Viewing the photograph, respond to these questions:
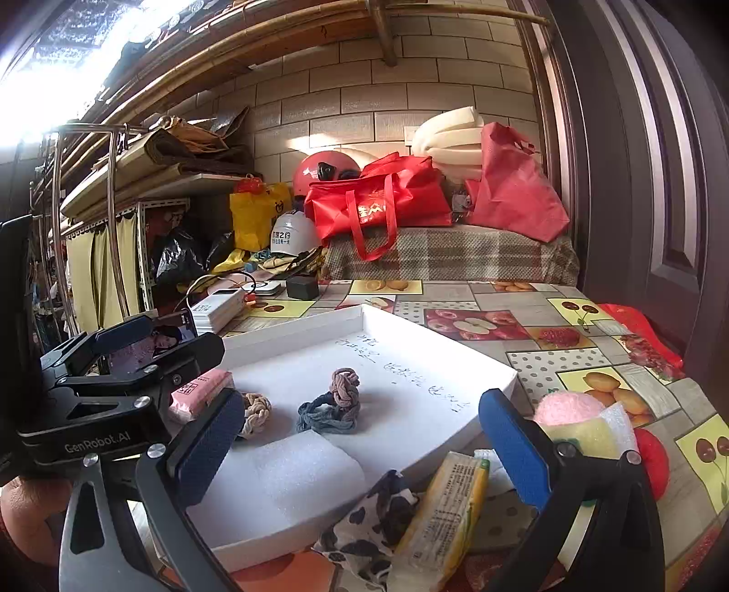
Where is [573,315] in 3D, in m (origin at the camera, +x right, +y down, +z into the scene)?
(0.393, 0.011, 0.412)

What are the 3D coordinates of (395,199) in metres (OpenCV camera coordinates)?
(0.088, -0.283, 0.685)

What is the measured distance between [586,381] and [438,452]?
9.11 inches

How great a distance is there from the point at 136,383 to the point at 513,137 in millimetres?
992

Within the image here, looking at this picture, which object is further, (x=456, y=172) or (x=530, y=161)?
(x=456, y=172)

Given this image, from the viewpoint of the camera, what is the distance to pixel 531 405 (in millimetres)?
234

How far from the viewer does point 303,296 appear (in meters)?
0.58

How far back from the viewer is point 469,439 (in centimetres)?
19.3

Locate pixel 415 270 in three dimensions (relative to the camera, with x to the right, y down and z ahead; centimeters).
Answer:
(14.9, -10.7, 75.8)

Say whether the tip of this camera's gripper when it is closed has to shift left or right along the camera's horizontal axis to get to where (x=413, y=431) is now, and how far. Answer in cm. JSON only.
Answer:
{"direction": "right", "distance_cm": 4.4}

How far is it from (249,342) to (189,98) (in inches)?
63.64

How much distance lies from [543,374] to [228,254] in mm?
1022

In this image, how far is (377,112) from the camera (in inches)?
36.09

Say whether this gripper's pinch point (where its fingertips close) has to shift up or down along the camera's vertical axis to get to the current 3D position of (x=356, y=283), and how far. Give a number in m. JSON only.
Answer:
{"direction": "up", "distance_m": 0.097}

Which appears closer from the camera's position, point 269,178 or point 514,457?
point 514,457

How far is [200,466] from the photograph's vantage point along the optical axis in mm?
67

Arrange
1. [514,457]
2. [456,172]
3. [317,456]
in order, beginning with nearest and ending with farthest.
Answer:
[514,457], [317,456], [456,172]

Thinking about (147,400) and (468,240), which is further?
(468,240)

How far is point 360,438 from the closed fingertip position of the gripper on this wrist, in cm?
11.2

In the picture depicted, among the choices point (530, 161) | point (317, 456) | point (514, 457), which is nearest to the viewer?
point (514, 457)

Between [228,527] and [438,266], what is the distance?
2.385 feet

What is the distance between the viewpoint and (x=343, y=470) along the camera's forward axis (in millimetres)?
128

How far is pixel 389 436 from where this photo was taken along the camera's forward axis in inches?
8.55

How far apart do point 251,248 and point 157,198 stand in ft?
1.59

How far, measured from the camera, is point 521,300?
49.5 centimetres

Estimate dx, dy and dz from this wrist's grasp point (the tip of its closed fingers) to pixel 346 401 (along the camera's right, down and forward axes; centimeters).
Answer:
(-1.3, 4.1, 9.8)

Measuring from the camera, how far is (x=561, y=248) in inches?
23.32
